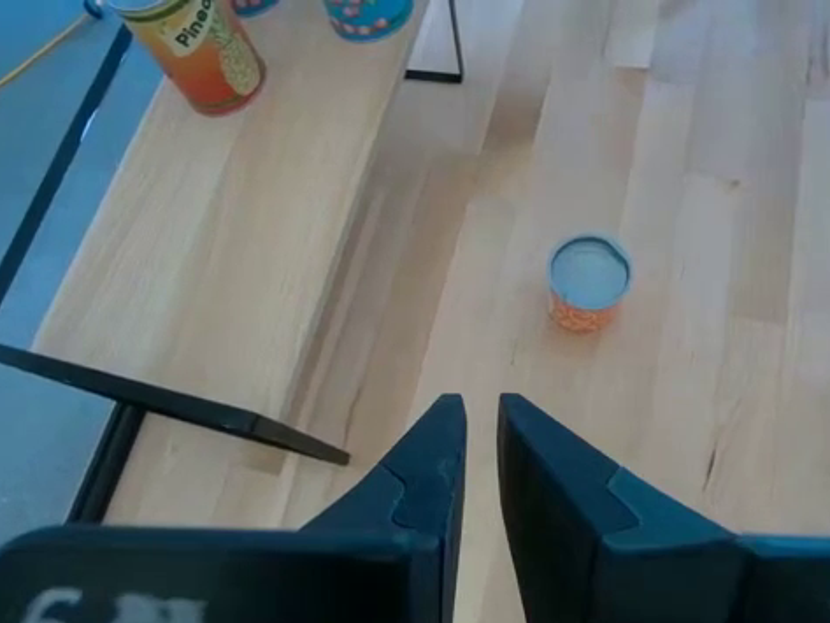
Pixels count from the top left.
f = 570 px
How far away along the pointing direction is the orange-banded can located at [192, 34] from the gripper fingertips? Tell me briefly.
Close to 0.311 m.
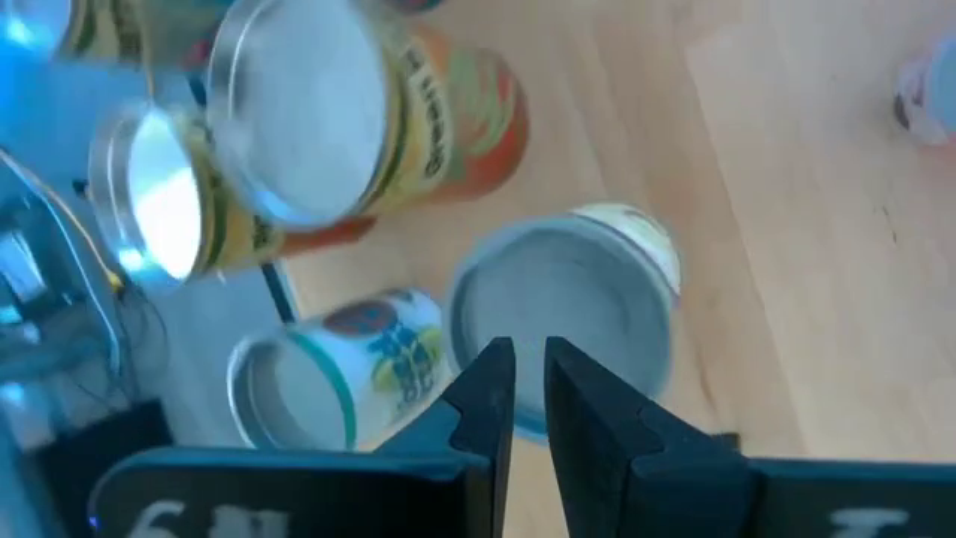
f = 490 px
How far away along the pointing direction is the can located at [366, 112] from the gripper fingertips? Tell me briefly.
Close to 0.038 m.
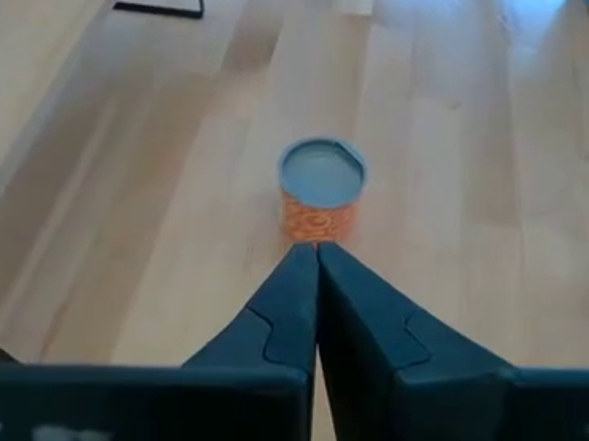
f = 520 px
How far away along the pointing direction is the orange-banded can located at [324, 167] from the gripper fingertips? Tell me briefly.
Close to 0.269 m.
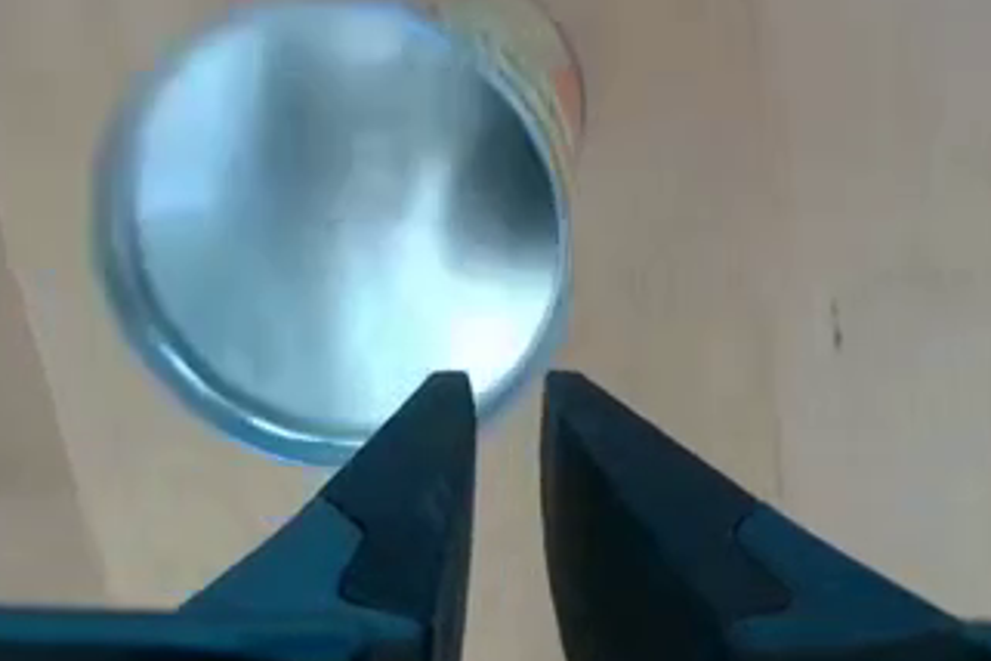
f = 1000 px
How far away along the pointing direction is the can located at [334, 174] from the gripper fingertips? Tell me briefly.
Close to 0.037 m.
